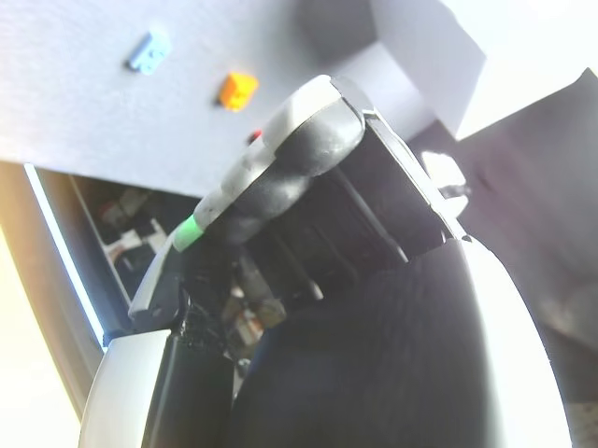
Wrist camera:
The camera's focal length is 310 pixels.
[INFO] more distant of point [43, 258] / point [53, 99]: point [43, 258]
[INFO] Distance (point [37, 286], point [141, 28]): 40.7cm
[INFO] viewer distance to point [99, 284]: 51.6cm
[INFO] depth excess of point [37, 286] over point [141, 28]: 20.1cm
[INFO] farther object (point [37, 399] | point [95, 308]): point [95, 308]
